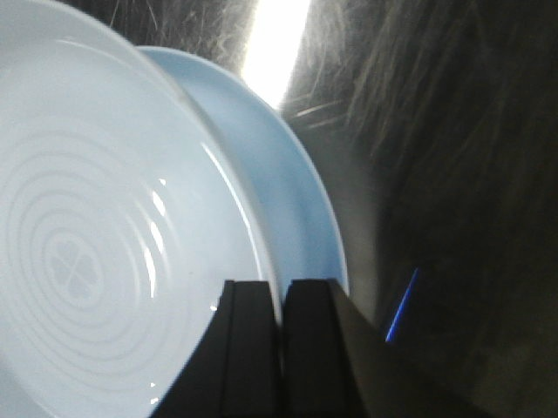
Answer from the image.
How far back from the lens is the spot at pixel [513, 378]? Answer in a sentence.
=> The spot at pixel [513, 378] has a depth from the camera of 5.7 inches.
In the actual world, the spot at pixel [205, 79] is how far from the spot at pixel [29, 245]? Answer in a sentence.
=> Between the spot at pixel [205, 79] and the spot at pixel [29, 245], the distance is 4.1 inches.
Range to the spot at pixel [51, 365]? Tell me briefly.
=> The spot at pixel [51, 365] sits 7.6 inches from the camera.
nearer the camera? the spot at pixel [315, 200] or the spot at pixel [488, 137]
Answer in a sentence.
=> The spot at pixel [315, 200] and the spot at pixel [488, 137] differ in depth, and the closer of them is the spot at pixel [488, 137].
